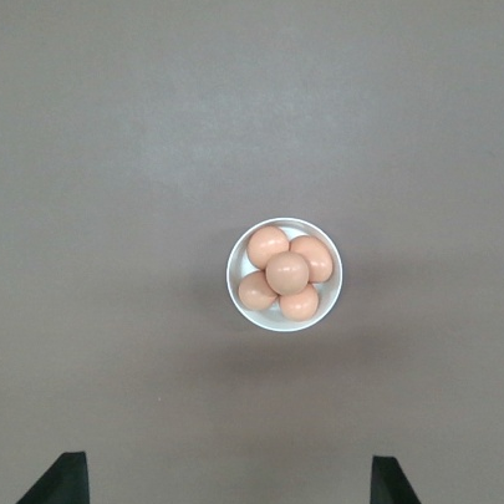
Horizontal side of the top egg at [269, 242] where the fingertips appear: left
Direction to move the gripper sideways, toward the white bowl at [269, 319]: right.
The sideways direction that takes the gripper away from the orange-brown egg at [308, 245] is left.
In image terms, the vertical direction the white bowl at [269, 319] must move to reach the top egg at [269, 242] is up.
